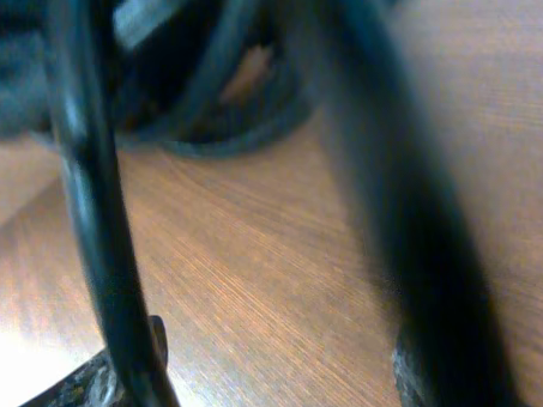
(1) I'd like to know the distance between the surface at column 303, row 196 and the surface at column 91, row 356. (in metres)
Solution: 0.24 m
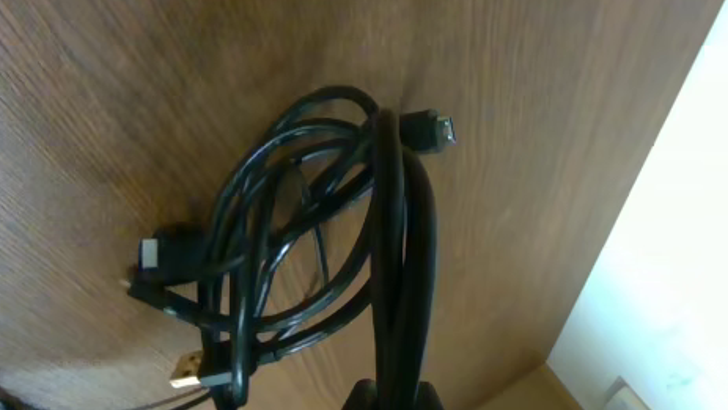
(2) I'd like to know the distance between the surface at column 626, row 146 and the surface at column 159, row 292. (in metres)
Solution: 0.43 m
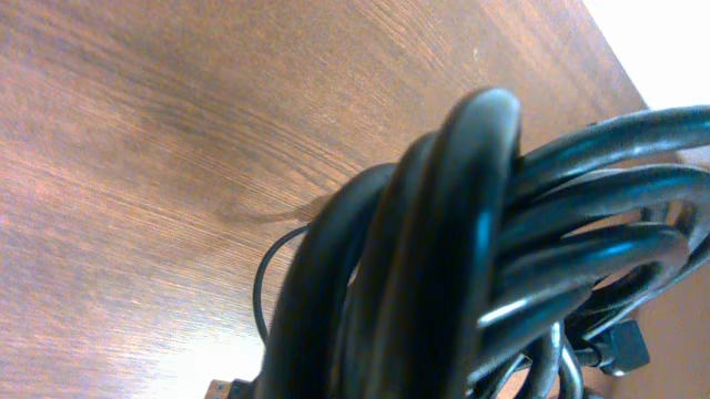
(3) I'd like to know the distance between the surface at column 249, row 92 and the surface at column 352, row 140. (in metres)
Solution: 0.10 m
